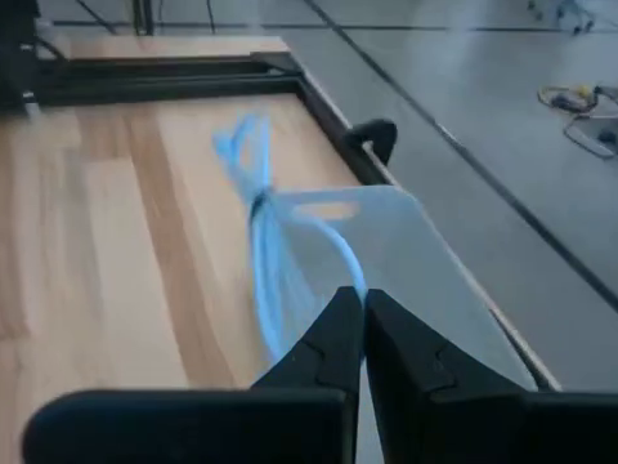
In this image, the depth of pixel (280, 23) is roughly 341.4 cm.
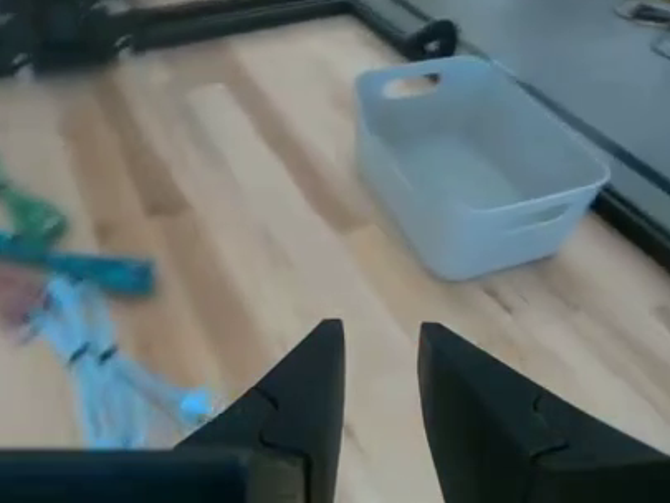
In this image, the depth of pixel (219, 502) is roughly 3.6 cm.
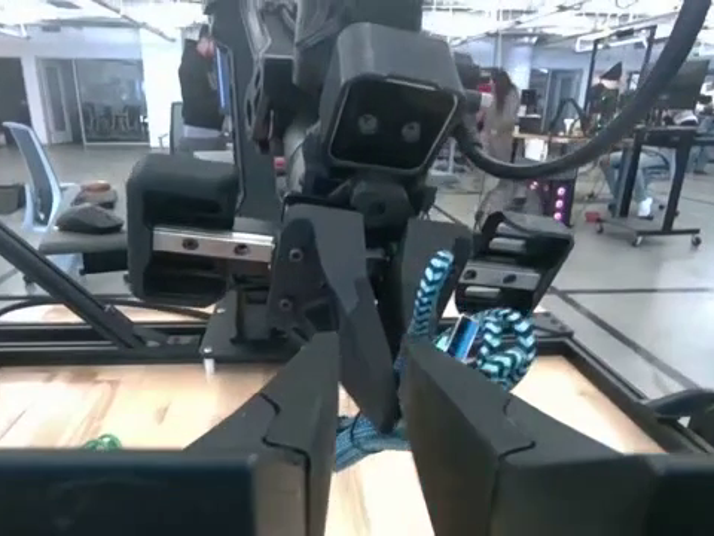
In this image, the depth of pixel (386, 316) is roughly 17.9 cm.
